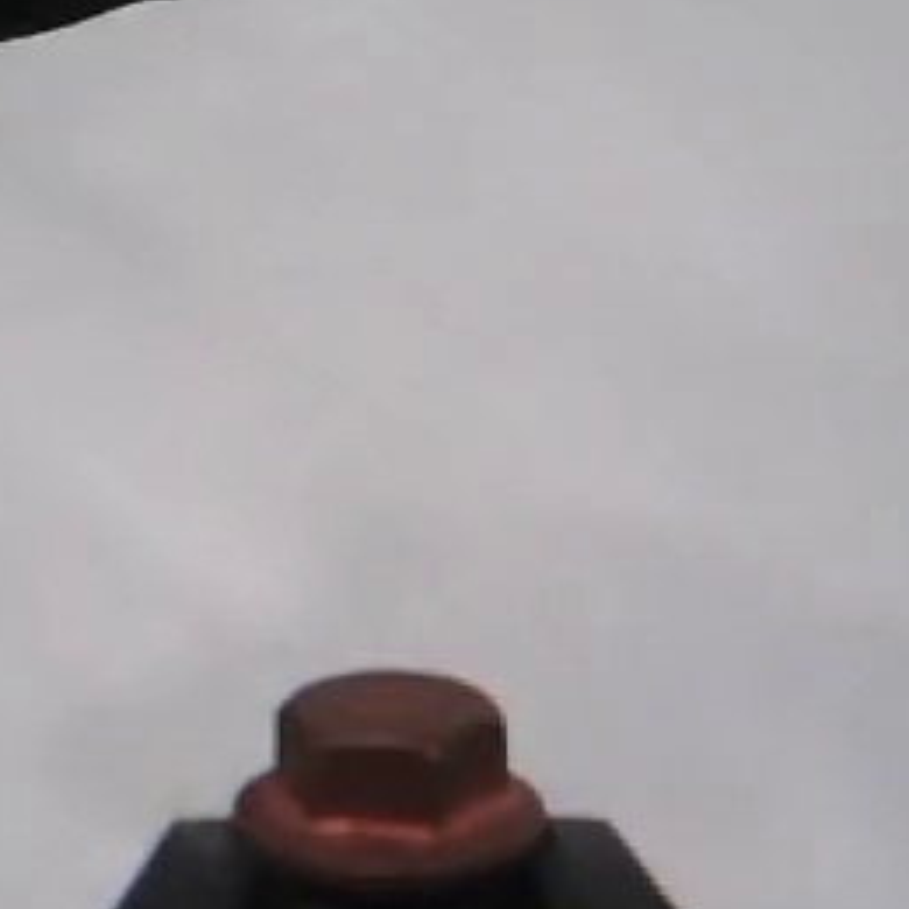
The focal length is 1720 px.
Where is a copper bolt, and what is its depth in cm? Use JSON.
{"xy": [386, 788], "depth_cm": 10.8}
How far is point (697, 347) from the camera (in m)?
0.664
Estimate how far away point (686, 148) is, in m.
0.756
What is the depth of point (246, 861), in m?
0.107
